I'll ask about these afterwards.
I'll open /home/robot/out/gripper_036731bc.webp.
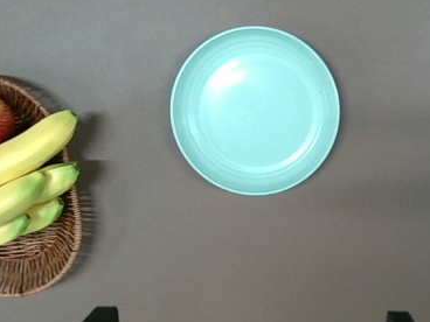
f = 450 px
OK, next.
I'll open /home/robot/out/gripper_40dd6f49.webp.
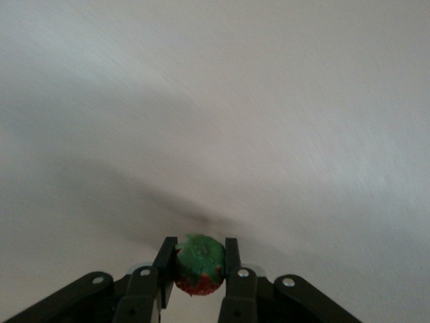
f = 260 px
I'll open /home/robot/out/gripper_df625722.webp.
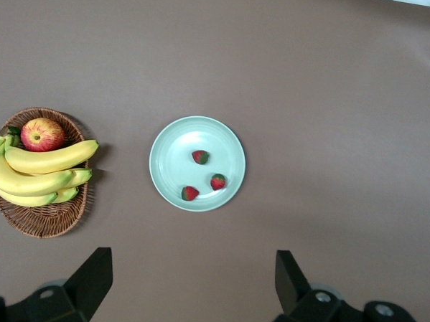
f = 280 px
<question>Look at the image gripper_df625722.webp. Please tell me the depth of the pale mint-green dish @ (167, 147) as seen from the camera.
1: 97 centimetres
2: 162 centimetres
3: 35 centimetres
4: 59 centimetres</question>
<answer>4: 59 centimetres</answer>
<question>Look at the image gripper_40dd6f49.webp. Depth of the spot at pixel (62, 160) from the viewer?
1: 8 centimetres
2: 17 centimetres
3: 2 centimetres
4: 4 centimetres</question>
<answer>2: 17 centimetres</answer>
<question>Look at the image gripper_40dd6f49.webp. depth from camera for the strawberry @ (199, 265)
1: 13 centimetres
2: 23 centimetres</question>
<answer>1: 13 centimetres</answer>
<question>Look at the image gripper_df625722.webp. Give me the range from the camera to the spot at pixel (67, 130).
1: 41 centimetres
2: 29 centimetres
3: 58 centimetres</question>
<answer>3: 58 centimetres</answer>
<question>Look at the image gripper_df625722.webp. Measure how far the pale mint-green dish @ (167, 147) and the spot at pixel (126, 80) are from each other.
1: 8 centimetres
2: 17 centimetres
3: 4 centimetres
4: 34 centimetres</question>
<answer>2: 17 centimetres</answer>
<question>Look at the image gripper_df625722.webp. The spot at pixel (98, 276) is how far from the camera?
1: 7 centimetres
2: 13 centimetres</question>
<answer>2: 13 centimetres</answer>
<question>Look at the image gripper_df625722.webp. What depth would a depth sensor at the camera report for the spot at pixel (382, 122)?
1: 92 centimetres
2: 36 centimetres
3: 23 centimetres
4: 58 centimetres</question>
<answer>4: 58 centimetres</answer>
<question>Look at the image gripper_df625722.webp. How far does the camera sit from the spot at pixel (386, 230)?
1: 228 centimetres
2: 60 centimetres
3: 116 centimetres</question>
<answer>2: 60 centimetres</answer>
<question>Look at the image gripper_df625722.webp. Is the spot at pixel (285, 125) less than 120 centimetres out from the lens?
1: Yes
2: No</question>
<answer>1: Yes</answer>
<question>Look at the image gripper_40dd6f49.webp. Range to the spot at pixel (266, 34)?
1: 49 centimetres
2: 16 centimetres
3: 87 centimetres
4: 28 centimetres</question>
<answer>2: 16 centimetres</answer>
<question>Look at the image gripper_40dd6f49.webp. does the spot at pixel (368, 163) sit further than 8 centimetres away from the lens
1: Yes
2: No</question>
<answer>1: Yes</answer>
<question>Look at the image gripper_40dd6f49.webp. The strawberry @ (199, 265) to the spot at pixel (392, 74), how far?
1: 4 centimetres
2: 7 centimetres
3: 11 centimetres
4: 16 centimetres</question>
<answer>4: 16 centimetres</answer>
